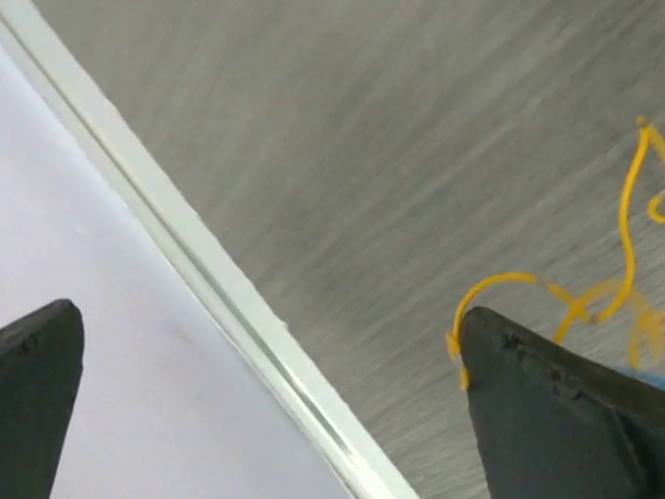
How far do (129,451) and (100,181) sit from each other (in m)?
0.16

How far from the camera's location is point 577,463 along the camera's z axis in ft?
0.31

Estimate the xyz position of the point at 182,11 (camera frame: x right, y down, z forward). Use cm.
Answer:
(-6.2, -9.9, 25.6)

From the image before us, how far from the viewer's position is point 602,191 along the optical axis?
19.4 cm

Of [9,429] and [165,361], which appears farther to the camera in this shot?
[165,361]

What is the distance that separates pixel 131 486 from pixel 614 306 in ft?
0.76

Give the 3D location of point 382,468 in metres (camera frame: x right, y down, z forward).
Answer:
(0.022, 0.097, 0.285)

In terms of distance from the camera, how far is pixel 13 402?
107 mm

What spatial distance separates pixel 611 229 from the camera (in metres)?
0.20

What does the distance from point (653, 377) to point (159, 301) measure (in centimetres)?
26.1

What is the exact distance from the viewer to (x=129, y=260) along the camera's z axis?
1.230 feet

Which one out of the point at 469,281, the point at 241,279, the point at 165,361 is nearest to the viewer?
the point at 469,281

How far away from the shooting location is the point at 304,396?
1.042 ft

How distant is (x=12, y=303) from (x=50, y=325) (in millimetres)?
222

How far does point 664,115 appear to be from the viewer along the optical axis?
0.587 ft

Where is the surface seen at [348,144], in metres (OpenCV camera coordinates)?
(0.006, -0.039, 0.236)

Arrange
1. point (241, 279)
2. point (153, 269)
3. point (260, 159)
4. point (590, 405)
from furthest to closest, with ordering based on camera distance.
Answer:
1. point (153, 269)
2. point (241, 279)
3. point (260, 159)
4. point (590, 405)

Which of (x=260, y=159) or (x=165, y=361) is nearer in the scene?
(x=260, y=159)

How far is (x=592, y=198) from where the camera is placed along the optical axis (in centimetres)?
19.7

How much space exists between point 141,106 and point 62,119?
0.393 ft

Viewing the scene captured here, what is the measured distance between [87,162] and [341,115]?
0.694ft

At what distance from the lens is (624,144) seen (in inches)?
7.35

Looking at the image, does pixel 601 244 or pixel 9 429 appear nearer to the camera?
pixel 9 429
